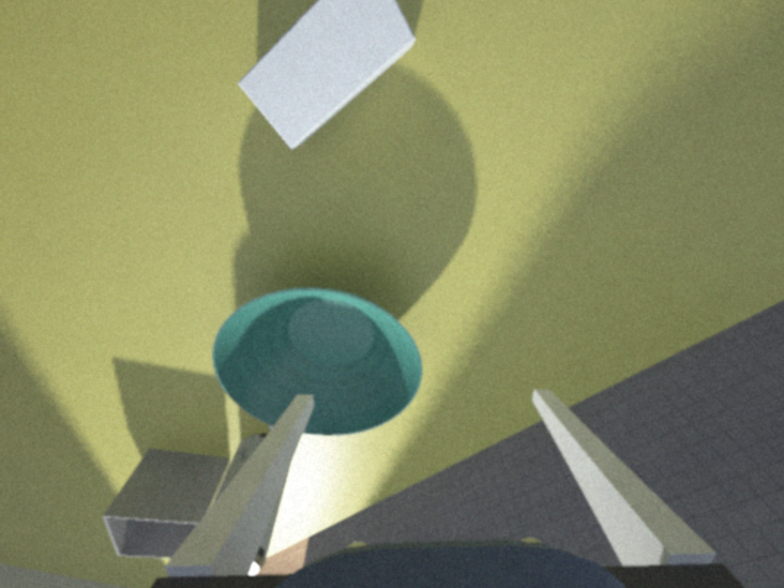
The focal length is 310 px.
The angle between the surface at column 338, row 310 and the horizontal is 1 deg.
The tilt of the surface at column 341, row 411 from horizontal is 55 deg.
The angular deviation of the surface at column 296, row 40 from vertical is 90 deg.
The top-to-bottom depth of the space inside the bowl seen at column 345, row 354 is 5.3cm.
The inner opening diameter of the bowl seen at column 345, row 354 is 15.9cm.
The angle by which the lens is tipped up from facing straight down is 31 deg.
